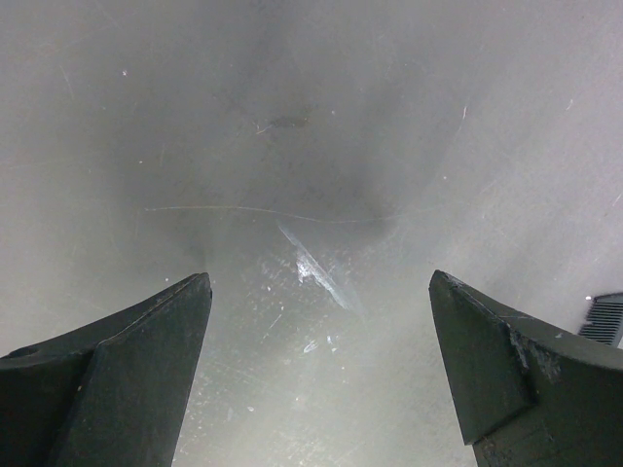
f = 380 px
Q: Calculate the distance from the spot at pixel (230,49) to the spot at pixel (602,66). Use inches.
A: 6.3
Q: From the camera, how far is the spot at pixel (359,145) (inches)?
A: 6.0
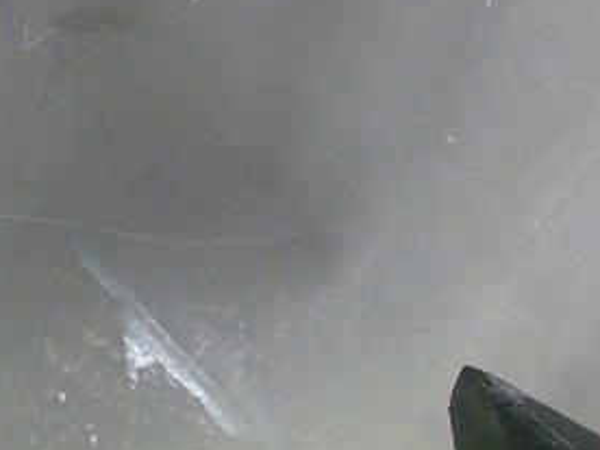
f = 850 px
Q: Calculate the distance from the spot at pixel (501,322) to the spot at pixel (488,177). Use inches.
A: 1.4
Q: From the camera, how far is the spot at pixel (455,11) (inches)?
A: 6.6
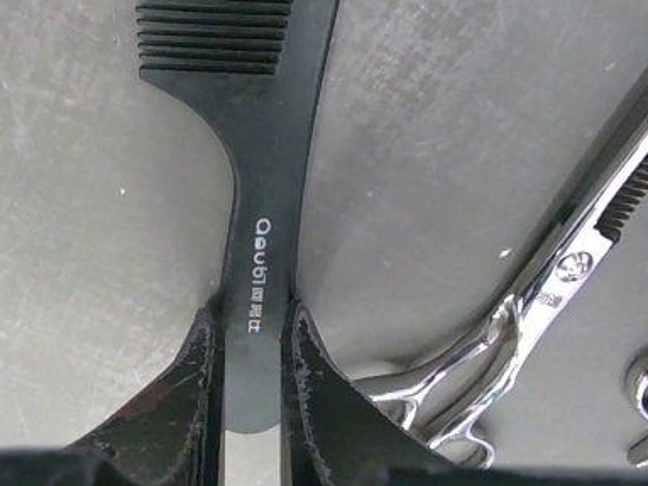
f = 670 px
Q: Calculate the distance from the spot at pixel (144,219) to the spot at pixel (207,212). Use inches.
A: 0.5
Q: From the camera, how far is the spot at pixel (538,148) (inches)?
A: 5.3
